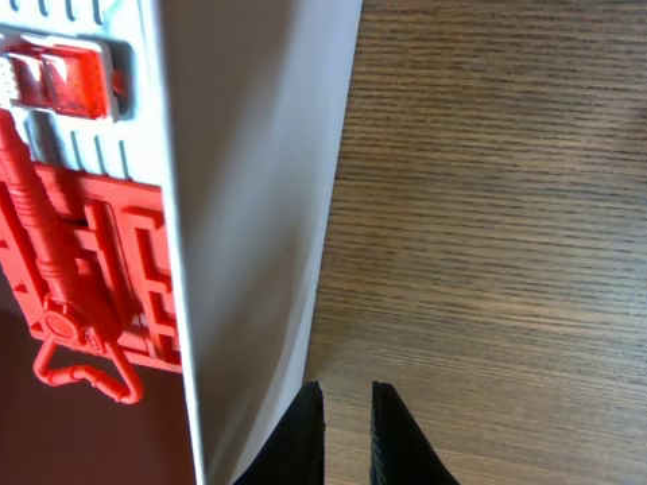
Between pixel [495, 58] and the red toy seen at [72, 256], what's closest to the camera? Reply in plain English.
Looks like the red toy seen at [72, 256].

How far is pixel [413, 22] from where the picture was taken? Reply in plain English.
0.11 metres, roughly.

How far into the scene is pixel [558, 235], counting from the camera? Reply in plain English.
Maybe 0.13 metres.

Tell me the distance between the red toy seen at [72, 256] and pixel [357, 247]. Reply in plain English.
Approximately 0.09 metres.

Which one's nearer, pixel [458, 193] or pixel [426, 321]? Reply in plain English.
Closer: pixel [458, 193]

Tell me how far into the scene pixel [550, 319] sits, measured from the camera. Reply in plain English.
Around 0.15 metres.

Less than 0.3 metres from the camera: is that where pixel [357, 247] is?
yes

What is the distance between pixel [550, 319] and pixel [458, 193], measured point to point? Reply in plain English.
~0.06 metres

